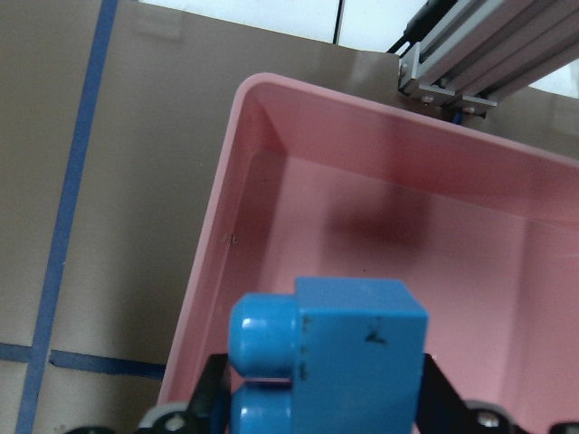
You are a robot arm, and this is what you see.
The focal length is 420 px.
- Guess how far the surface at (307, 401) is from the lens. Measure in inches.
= 4.9
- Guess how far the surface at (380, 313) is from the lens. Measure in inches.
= 4.7
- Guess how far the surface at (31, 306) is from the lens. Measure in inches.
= 10.4
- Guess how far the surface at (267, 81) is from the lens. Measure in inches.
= 7.2
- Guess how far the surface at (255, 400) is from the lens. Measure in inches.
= 5.2
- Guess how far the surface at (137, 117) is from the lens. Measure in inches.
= 11.0
